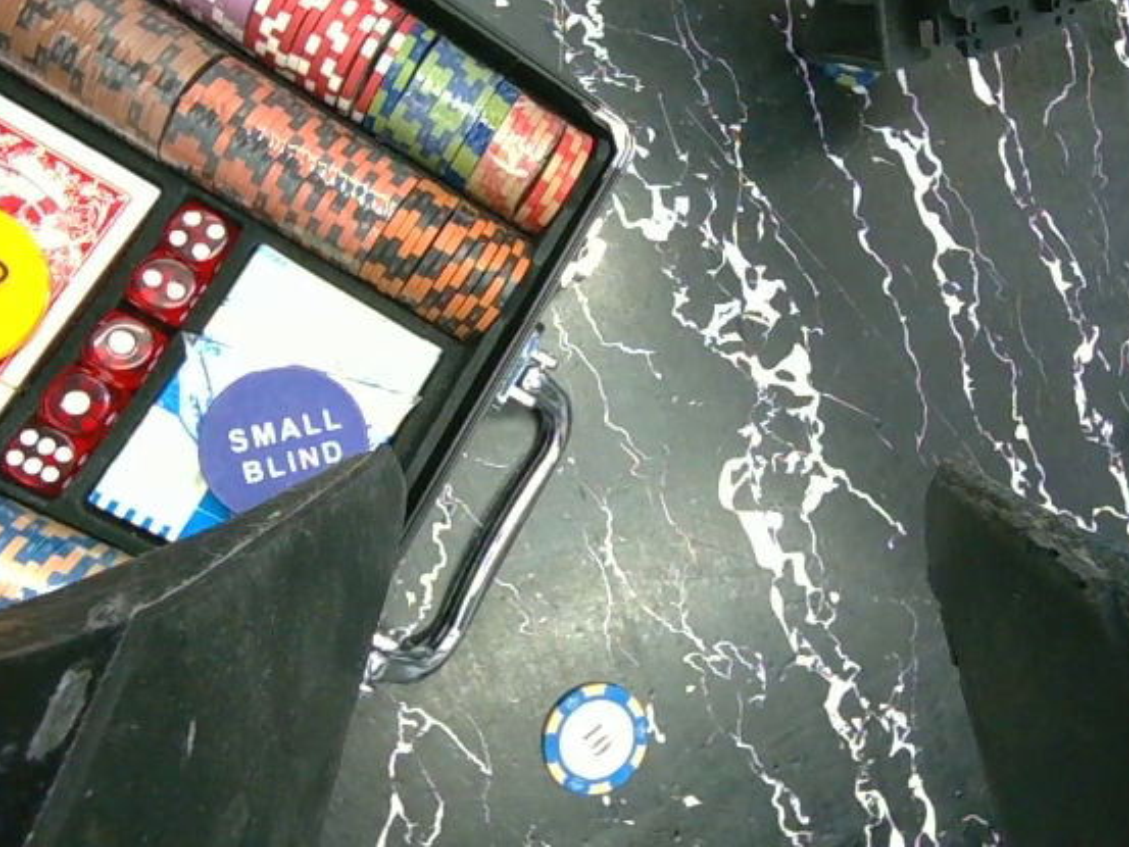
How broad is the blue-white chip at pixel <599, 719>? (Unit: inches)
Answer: 1.6 inches
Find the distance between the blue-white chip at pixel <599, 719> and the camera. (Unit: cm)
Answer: 32.7 centimeters
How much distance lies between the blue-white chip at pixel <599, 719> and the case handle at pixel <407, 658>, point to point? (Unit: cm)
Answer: 7.9 centimeters
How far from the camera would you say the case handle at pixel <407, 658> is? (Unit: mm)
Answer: 290 millimeters
